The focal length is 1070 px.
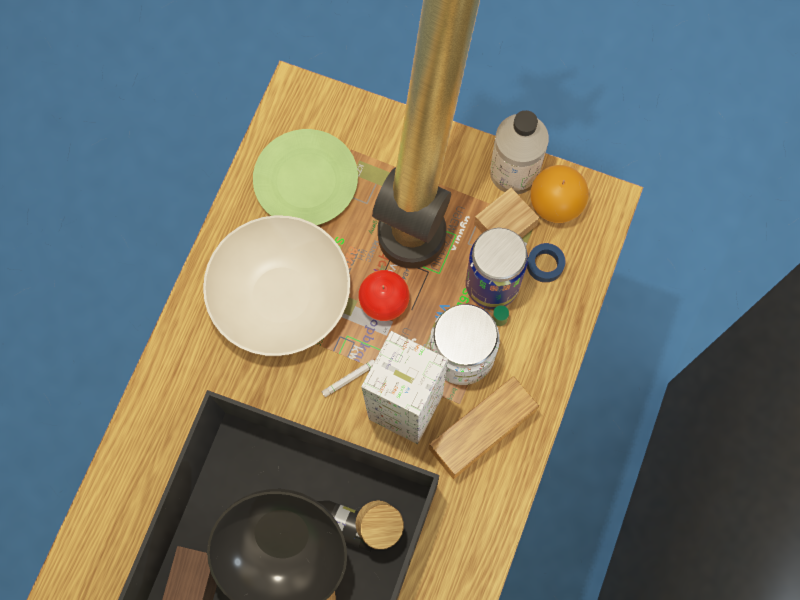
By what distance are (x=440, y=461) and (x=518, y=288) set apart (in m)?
0.248

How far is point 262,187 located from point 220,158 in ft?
3.550

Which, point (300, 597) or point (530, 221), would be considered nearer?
point (300, 597)

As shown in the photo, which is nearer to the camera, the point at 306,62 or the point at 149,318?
the point at 149,318

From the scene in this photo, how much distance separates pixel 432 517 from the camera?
1371 mm

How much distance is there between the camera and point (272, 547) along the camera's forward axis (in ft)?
4.269

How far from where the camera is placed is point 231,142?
99.97 inches

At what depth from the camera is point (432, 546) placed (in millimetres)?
1361

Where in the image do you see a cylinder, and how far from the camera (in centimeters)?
[500, 315], 141.4 centimeters

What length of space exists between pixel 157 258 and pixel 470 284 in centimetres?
124.3

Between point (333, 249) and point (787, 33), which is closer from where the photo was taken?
point (333, 249)

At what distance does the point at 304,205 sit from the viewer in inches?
58.61

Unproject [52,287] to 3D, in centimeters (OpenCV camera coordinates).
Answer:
(-79.4, -2.9, 244.2)

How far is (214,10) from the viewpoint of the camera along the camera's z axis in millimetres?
2641

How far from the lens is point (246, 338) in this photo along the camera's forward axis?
55.73 inches

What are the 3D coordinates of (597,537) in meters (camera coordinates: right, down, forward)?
(0.419, 0.504, 2.270)

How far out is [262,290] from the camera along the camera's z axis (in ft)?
4.772

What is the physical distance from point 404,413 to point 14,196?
1.614 meters
